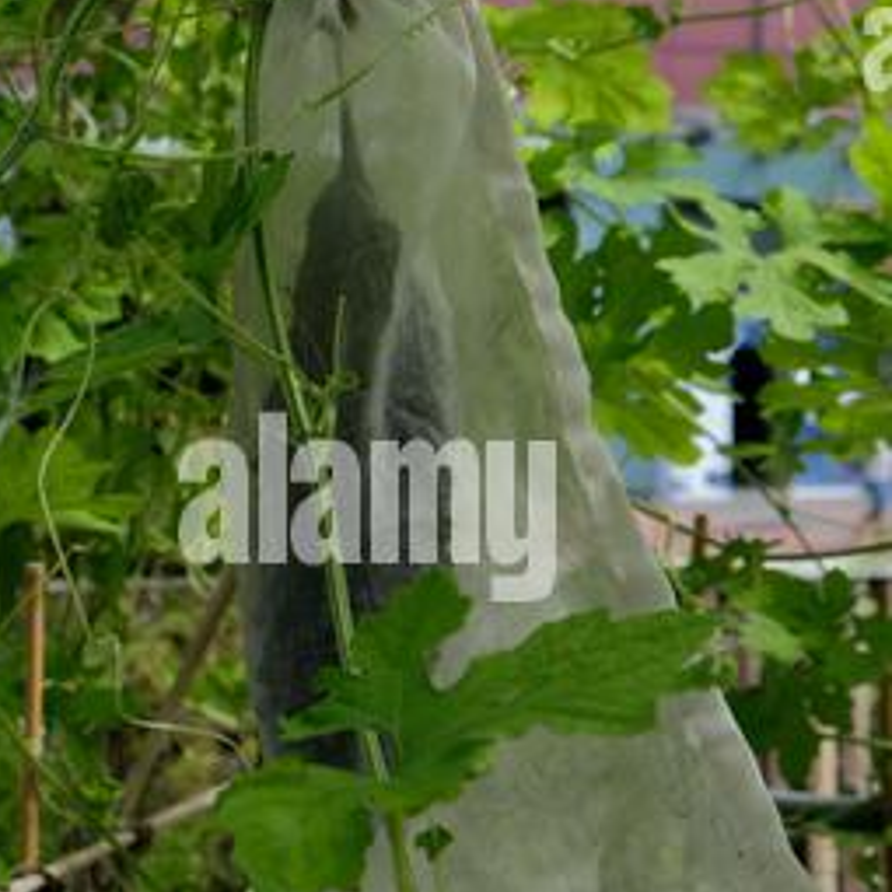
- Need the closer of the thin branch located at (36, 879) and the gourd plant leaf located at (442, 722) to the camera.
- The gourd plant leaf
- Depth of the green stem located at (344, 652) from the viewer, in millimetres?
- 1124 millimetres
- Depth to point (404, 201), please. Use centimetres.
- 123.1 centimetres
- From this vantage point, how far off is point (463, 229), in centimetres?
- 124.0 centimetres
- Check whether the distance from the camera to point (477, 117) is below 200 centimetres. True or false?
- True
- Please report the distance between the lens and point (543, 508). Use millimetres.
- 1221 millimetres
